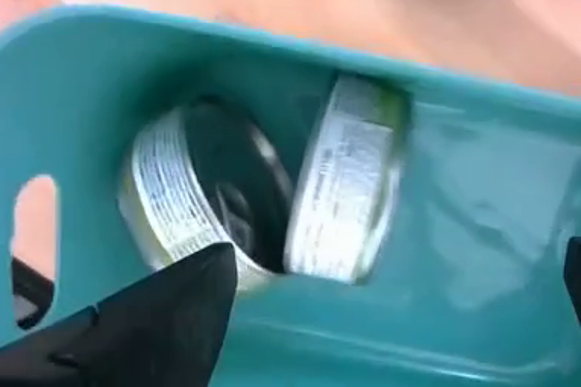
### In this image, is the can at (343, 208) less than 3 cm from the tips of the fingers? (Y/N)
N

### How much more must the gripper move forward for its fingers to be level with the bin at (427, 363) (cm)?
13.3 cm

### Sideways, where's the bin compared to the fingertips (cm)?
right: 2.5 cm

### In camera terms, does the TCP go up or down to point at the bin?
down

